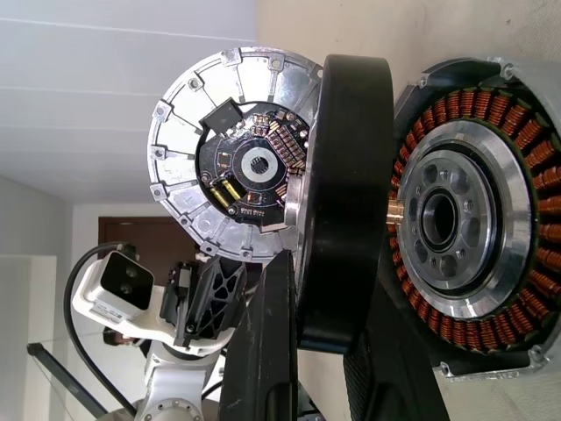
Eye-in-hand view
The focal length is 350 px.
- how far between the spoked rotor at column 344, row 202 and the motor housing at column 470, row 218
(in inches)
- 2.7 in
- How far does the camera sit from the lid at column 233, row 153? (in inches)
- 5.4 in
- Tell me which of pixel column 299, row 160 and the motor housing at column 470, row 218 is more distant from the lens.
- pixel column 299, row 160
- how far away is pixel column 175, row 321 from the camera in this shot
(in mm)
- 237 mm
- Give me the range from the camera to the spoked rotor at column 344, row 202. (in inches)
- 2.3 in
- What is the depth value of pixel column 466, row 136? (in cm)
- 10.8 cm
